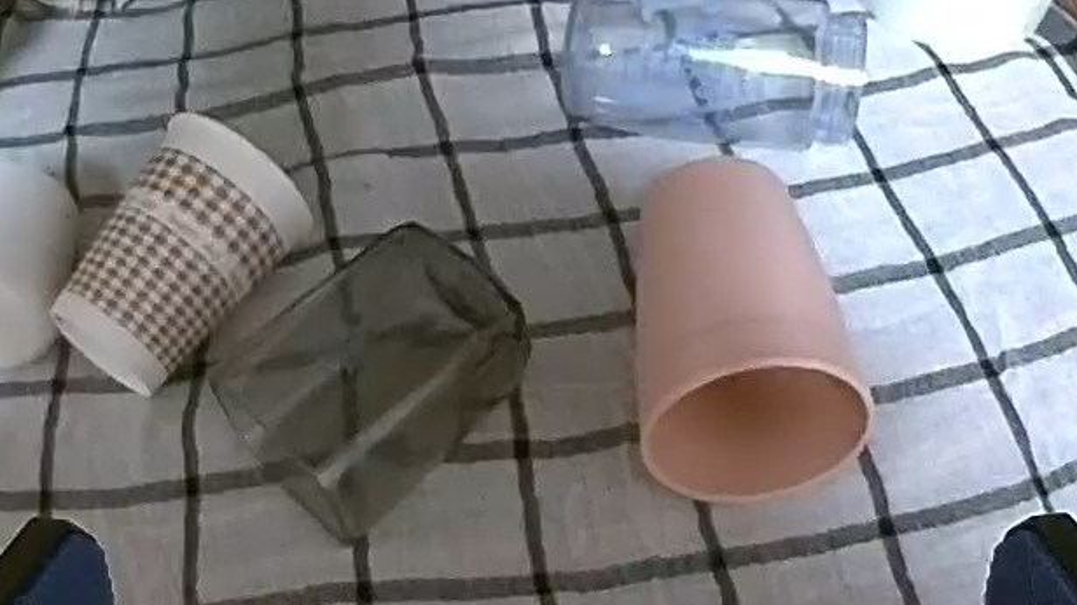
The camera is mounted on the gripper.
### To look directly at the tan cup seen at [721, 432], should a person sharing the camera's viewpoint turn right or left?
right

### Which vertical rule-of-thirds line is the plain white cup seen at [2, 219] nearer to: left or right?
left

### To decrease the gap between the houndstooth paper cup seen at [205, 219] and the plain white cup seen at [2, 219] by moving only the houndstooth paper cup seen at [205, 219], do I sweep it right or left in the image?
left

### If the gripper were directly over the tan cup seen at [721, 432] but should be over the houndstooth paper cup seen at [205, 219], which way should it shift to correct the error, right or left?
left

